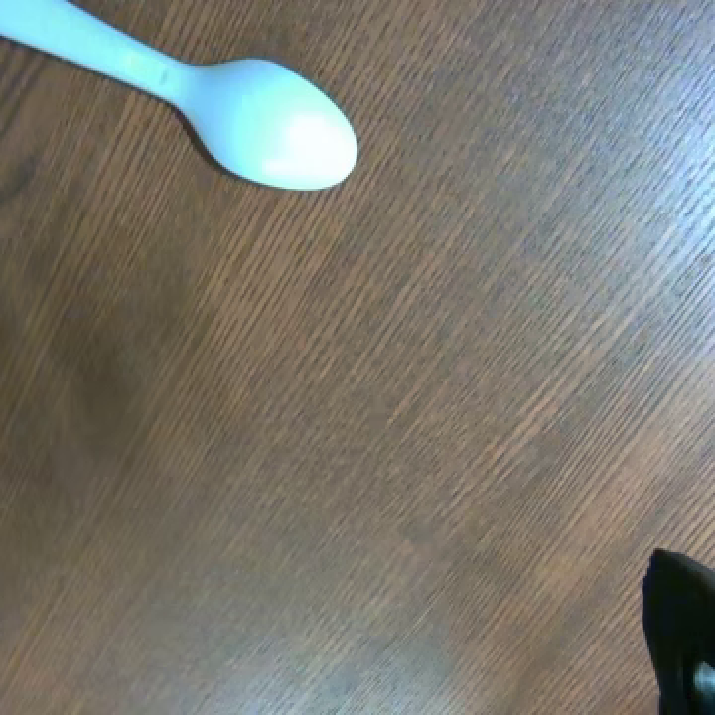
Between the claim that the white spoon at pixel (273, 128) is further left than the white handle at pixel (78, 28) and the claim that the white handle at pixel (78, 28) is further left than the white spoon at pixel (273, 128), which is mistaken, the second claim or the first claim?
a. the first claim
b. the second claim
a.
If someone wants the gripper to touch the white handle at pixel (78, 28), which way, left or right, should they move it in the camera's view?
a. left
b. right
a.
